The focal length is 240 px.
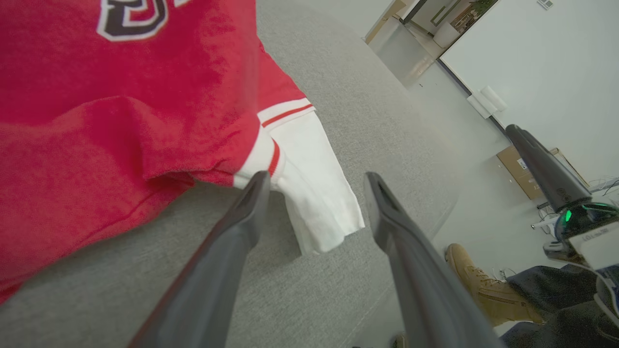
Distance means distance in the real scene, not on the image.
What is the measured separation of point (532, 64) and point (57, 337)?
3574mm

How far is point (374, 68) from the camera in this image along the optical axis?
470 mm

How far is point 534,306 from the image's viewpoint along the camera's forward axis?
0.574 metres

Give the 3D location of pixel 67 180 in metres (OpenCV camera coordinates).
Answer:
(-0.086, 0.005, 0.080)

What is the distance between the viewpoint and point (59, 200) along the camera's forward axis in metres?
0.078

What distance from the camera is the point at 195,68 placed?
0.373 feet

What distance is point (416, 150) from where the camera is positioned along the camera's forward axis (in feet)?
1.213

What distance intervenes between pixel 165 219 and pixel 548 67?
11.528ft

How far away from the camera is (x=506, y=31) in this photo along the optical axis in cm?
250.9

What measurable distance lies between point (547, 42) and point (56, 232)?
3611 mm

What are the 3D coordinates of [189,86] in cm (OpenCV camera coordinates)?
(-5.7, -3.8, 11.2)

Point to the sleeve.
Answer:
[314,183]

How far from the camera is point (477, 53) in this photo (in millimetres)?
2735

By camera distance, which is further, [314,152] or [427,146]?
[427,146]

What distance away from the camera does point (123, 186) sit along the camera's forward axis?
9.1cm

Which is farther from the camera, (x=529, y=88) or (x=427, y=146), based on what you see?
(x=529, y=88)

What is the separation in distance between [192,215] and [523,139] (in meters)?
0.270

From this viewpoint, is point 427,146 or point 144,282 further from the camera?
point 427,146
